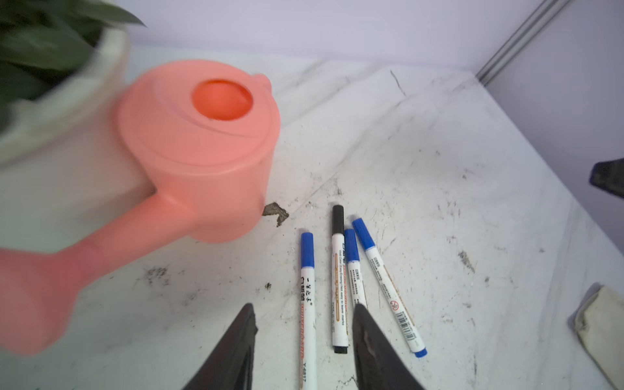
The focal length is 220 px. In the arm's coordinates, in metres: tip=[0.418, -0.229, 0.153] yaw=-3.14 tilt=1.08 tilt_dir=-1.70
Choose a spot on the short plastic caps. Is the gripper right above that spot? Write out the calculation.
Short plastic caps: at (307, 249)
Where the gripper would land: (270, 337)
Gap right in the picture ≈ 0.030 m
Gap up in the picture ≈ 0.072 m
Picture right, in the arm's axes = (cos(yaw), sin(yaw)) = (cos(-3.14), sin(-3.14)) = (-1.000, -0.002)
Picture up, in the arm's axes = (-sin(yaw), cos(yaw)) = (0.002, -1.000)
Move = gap right × picture right + gap up × picture up = 0.030 × (-1.000, -0.002) + 0.072 × (0.002, -1.000) = (-0.030, -0.072) m
Target = tip + move = (0.418, -0.229) + (-0.030, -0.072) = (0.388, -0.301) m
Distance to move = √((-0.030)² + (-0.072)²) = 0.078 m
Lined up (within 0.02 m)? 0.078 ≥ 0.02, so no
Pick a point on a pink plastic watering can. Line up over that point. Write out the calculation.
Pink plastic watering can: at (202, 152)
Where the gripper would land: (270, 337)
Gap right in the picture ≈ -0.060 m
Gap up in the picture ≈ 0.077 m
Picture right, in the arm's axes = (cos(yaw), sin(yaw)) = (cos(-3.14), sin(-3.14)) = (-1.000, -0.002)
Picture up, in the arm's axes = (-sin(yaw), cos(yaw)) = (0.002, -1.000)
Move = gap right × picture right + gap up × picture up = -0.060 × (-1.000, -0.002) + 0.077 × (0.002, -1.000) = (0.060, -0.077) m
Target = tip + move = (0.418, -0.229) + (0.060, -0.077) = (0.478, -0.306) m
Distance to move = √(0.060² + (-0.077)²) = 0.098 m
Lined up before moving (within 0.02 m)? 0.098 ≥ 0.02, so no
